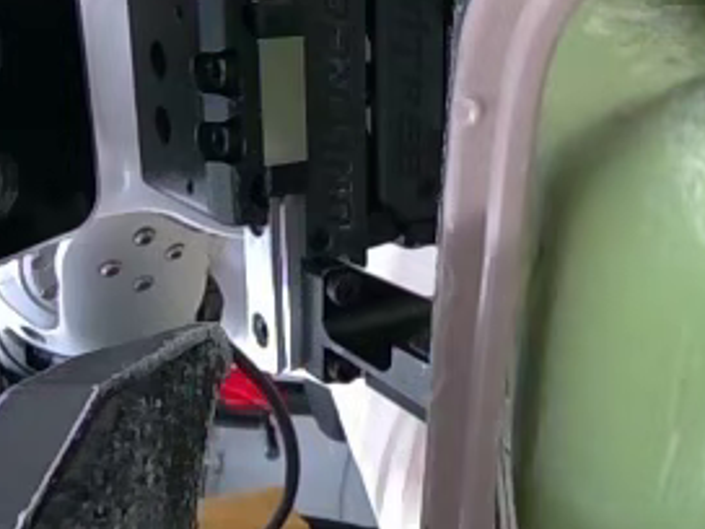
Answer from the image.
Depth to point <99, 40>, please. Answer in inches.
6.0
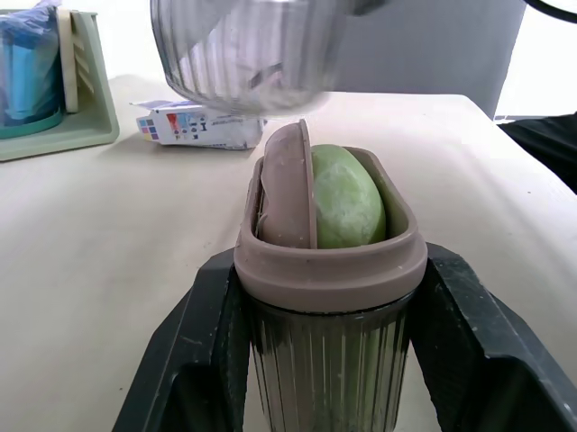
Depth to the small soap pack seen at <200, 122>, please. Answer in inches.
14.2
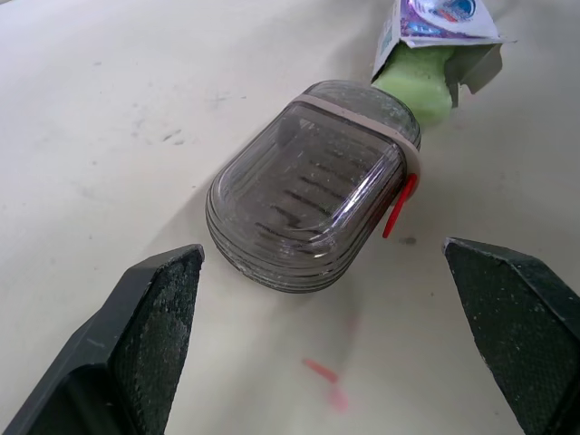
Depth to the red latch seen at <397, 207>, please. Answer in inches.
6.3
